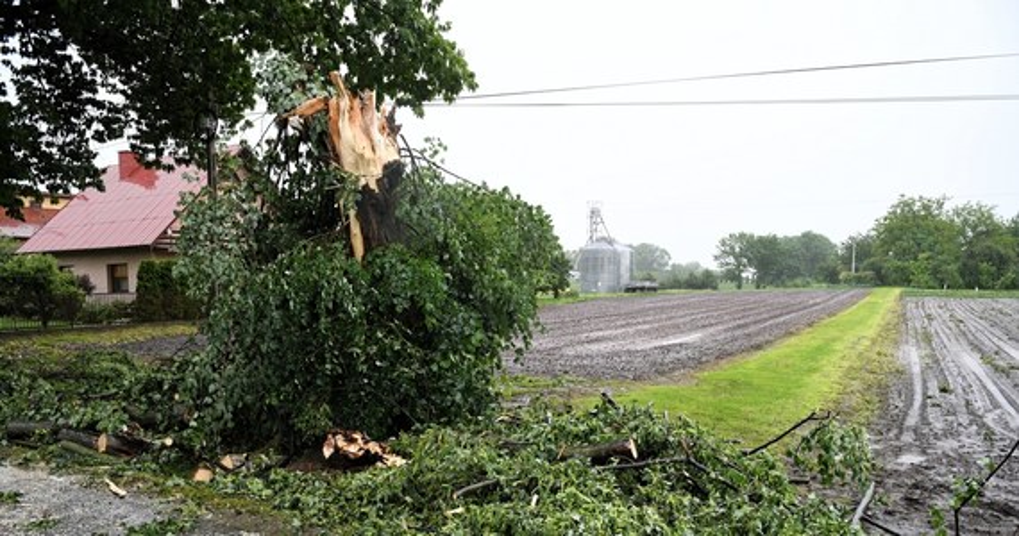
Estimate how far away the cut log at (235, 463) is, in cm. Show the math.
Opposite edges: (217, 460), (248, 459)
True size ≈ 21.3 cm
Size in pixels = √((248 − 217)² + (460 − 459)²) = 31 px
Focal length ≈ 680 px
Distance from the camera = focal length × true size ÷ size in pixels = 680 × 21.3 ÷ 31 = 467.2 cm
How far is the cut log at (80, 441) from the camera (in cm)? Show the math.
Opposite edges: (57, 432), (99, 444)
True size ≈ 32.6 cm
Size in pixels = √((99 − 57)² + (444 − 432)²) = 44 px
Distance from the camera = focal length × true size ÷ size in pixels = 680 × 32.6 ÷ 44 = 503.8 cm
